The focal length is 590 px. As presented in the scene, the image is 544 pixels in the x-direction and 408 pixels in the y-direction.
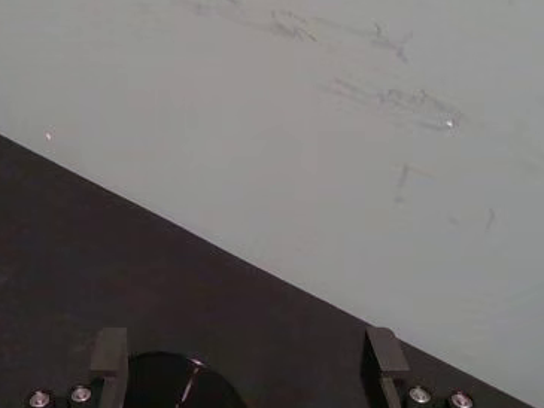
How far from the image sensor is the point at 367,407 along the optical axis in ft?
1.194

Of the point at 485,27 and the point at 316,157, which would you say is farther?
the point at 316,157

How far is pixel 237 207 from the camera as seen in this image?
440 millimetres

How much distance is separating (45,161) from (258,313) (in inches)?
8.05

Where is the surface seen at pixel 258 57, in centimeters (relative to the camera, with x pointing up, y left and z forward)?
(10.0, 0.9, 39.6)

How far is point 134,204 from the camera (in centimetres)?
44.6

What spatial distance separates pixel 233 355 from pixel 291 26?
0.698ft

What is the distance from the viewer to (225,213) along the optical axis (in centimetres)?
44.4

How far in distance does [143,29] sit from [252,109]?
97mm

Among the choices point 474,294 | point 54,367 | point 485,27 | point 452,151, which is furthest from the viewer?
point 474,294

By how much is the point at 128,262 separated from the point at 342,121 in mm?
171

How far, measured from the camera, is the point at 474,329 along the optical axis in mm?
435

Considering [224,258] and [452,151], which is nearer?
[452,151]

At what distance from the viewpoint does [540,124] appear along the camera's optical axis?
1.231 ft

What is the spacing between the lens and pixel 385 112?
392mm

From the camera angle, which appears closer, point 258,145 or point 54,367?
point 54,367

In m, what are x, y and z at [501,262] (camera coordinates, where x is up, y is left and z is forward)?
(-0.039, -0.155, 0.414)

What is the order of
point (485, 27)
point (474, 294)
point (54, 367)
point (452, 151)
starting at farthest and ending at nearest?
point (474, 294) > point (452, 151) > point (485, 27) > point (54, 367)

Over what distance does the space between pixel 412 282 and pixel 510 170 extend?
0.103 meters

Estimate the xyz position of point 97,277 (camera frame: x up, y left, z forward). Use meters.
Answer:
(-0.046, 0.108, 0.360)

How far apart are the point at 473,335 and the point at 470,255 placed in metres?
0.063

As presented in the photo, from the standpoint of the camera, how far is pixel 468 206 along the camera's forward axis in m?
0.404

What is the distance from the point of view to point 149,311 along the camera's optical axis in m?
0.355
